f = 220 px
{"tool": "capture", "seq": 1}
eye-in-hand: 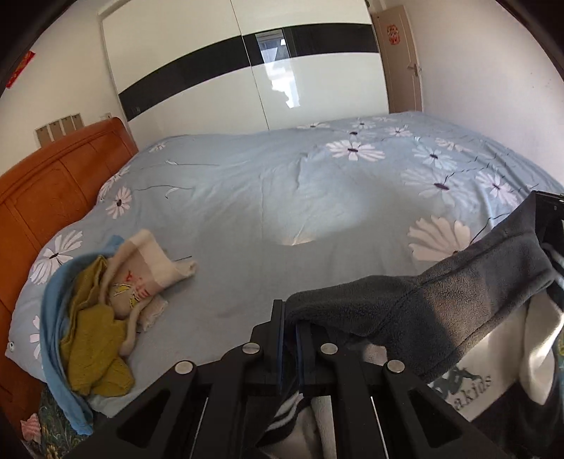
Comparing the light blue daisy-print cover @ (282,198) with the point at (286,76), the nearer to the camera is the light blue daisy-print cover @ (282,198).
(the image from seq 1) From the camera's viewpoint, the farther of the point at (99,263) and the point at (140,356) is the point at (99,263).
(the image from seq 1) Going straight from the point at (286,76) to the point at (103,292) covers 1.606 metres.
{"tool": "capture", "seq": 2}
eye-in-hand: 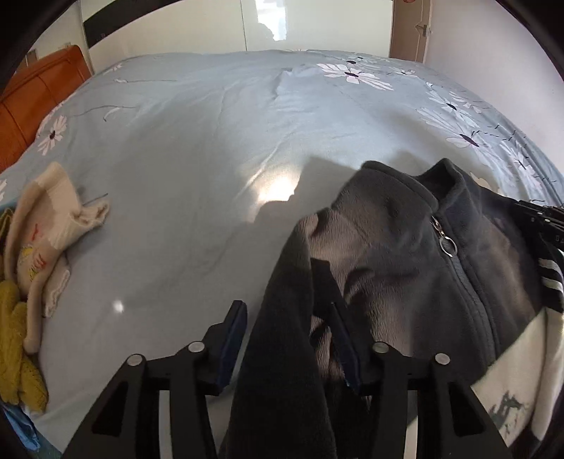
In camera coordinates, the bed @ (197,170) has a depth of 0.237 metres.
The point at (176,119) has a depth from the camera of 0.336 metres.
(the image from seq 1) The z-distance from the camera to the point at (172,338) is 0.308 metres.
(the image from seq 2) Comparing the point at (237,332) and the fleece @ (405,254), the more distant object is the fleece @ (405,254).
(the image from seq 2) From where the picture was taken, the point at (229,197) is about 0.207 metres away.
